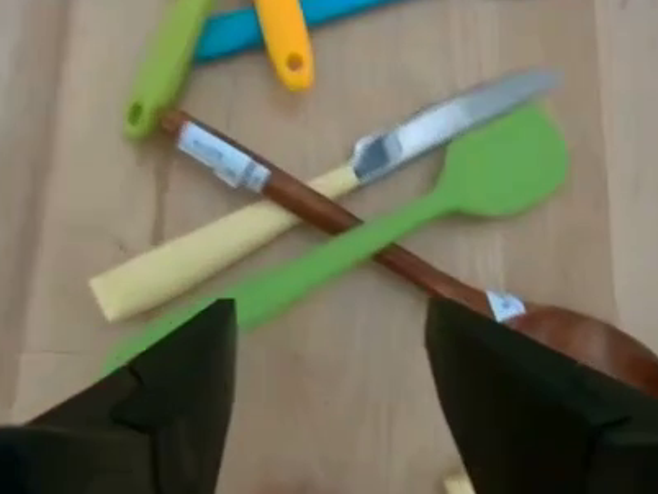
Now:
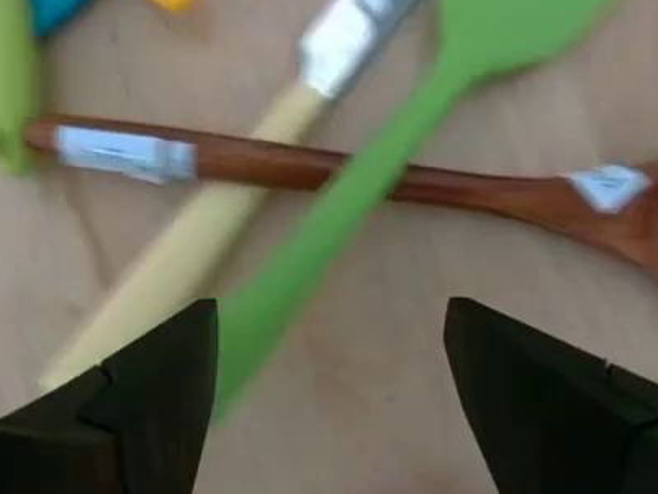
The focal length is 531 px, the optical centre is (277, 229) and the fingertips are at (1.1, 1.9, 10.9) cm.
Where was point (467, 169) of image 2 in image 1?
[428, 261]
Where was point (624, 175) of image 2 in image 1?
[514, 303]
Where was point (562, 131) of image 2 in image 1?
[487, 263]
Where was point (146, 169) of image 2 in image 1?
[231, 173]
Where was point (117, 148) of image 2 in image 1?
[220, 151]
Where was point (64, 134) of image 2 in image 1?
[188, 128]
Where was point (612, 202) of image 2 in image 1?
[503, 314]
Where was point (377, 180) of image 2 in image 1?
[372, 245]
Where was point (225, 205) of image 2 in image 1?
[267, 219]
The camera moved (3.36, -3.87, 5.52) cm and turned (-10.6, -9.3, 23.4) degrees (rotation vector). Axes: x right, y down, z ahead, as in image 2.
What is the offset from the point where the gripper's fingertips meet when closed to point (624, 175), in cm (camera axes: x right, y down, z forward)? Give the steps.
In image 1: (514, 303)
Lens distortion: small
Corrected for the turn = (514, 303) rotated by (10.6, 9.3, -23.4) degrees = (618, 80)
Shift in y = 80 − 175 = -95 px
Pixels from centre = 80 − 229 = -149 px
Depth = (focal length × move down − pixels from centre × move ahead) / shift = (531 × (-3.87) − (-149) × 5.52) / (-95) = (-2054.97 − (-822.48)) / (-95) = -1232.49 / (-95) = 13.0 cm
Right of the camera = (x − centre x) × depth / focal length = (624 − 277) × 13.0 / 531 = 8.5 cm
Down from the camera = (y − centre y) × depth / focal length = (175 − 229) × 13.0 / 531 = -1.3 cm
From the fingertips = (right, down, depth) − fingertips = (8.5, -1.3, 13.0) − (1.1, 1.9, 10.9) = (7.4, -3.2, 2.1) cm
Between the fingers? no
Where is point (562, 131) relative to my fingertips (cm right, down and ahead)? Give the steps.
In image 1: (487, 263)
Lens distortion: small
Corrected for the turn = (487, 263) rotated by (10.6, 9.3, -23.4) degrees = (573, 51)
Shift in y = 51 − 131 = -80 px
Pixels from centre = 51 − 229 = -178 px
Depth = (focal length × move down − pixels from centre × move ahead) / shift = (531 × (-3.87) − (-178) × 5.52) / (-80) = (-2054.97 − (-982.56)) / (-80) = -1072.41 / (-80) = 13.4 cm
Right of the camera = (x − centre x) × depth / focal length = (562 − 277) × 13.4 / 531 = 7.2 cm
Down from the camera = (y − centre y) × depth / focal length = (131 − 229) × 13.4 / 531 = -2.5 cm
From the fingertips = (right, down, depth) − fingertips = (7.2, -2.5, 13.4) − (1.1, 1.9, 10.9) = (6.1, -4.4, 2.5) cm
Between the fingers? no
